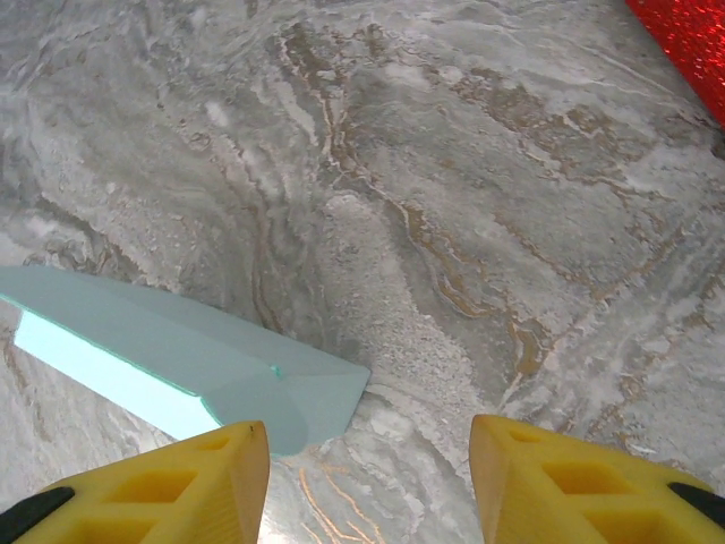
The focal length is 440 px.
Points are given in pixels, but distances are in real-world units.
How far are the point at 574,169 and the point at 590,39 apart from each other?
0.283 feet

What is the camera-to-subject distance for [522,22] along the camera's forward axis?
28.4 cm

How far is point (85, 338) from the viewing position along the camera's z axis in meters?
0.156

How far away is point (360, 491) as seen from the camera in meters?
0.247

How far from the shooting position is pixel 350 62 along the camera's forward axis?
0.323m

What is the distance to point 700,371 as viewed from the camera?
208 millimetres

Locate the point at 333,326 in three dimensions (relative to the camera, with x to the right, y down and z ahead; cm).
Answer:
(-1.9, 3.4, 27.7)

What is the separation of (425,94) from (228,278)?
18.5cm

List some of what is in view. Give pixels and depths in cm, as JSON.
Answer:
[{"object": "red cylinder", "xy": [697, 40], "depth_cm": 21.9}]

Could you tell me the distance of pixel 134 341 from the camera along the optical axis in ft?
0.535

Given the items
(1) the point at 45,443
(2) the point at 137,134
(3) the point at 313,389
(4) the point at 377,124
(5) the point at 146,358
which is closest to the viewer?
(5) the point at 146,358

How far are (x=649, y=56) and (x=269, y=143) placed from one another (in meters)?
0.250

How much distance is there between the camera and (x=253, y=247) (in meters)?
0.312

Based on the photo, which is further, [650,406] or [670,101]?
[670,101]

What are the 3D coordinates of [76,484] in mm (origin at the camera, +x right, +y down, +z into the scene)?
(-44, 32, 66)

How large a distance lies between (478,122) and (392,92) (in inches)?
2.61

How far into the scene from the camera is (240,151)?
338mm

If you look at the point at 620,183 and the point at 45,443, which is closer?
the point at 620,183
